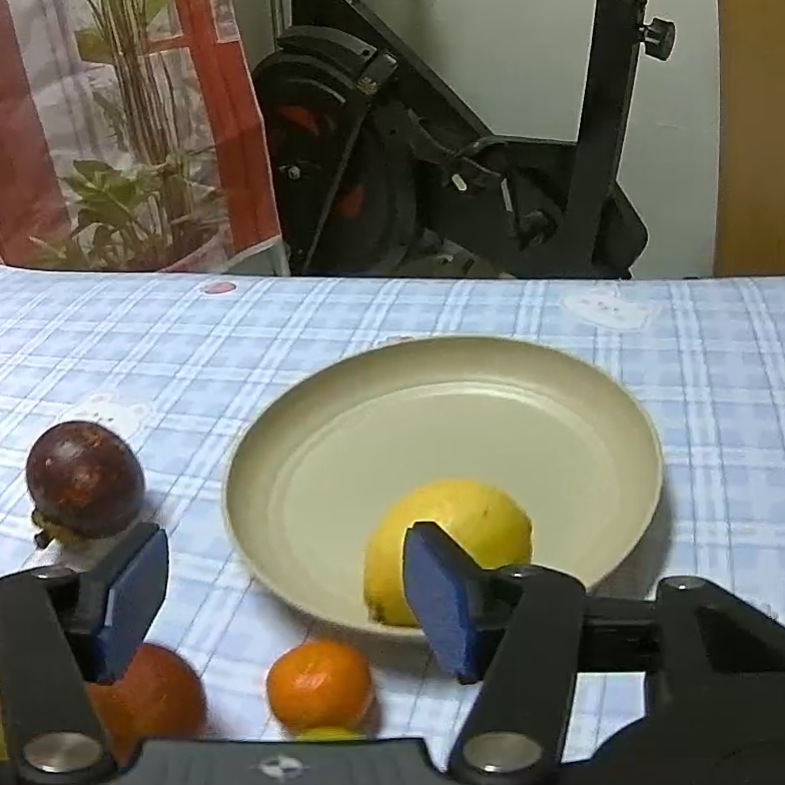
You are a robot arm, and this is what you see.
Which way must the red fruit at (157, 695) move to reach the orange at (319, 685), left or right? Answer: right
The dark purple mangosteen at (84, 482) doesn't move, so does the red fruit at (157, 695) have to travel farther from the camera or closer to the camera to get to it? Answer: farther
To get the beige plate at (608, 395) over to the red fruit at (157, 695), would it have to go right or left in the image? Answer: left
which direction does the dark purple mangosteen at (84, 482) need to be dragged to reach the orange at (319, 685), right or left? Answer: right
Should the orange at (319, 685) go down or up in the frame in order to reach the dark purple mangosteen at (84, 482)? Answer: up
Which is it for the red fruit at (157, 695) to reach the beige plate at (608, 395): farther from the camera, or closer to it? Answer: farther
